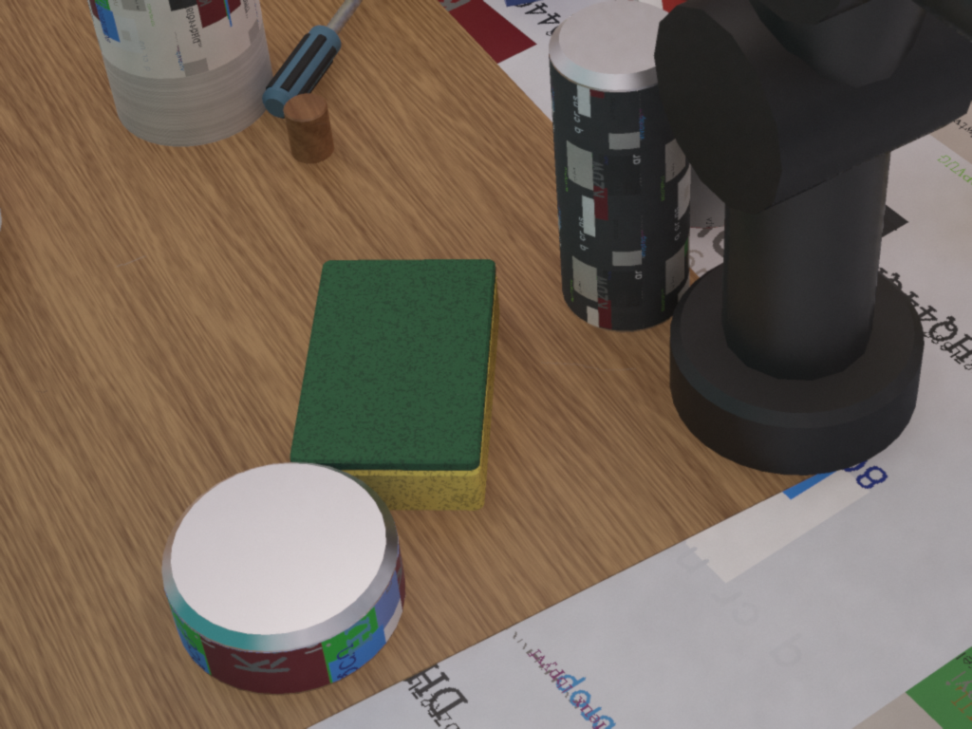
Question: Distance of the cylinder at 308,128 from the lens? No need to be exact.
Answer: 0.88 m

Question: Depth reading at the can at 285,578? No need to be exact.
Answer: 0.68 m

Question: Compared with the screwdriver at 308,61, is pixel 894,145 closer to the camera? Return a boolean.
Answer: true

Question: I want to know how far pixel 629,267 is from the camera. No need to be exact.
Answer: 0.77 m

Question: Could you estimate how much farther pixel 240,25 is from the camera than pixel 15,553? No need to be exact.
Answer: 0.13 m

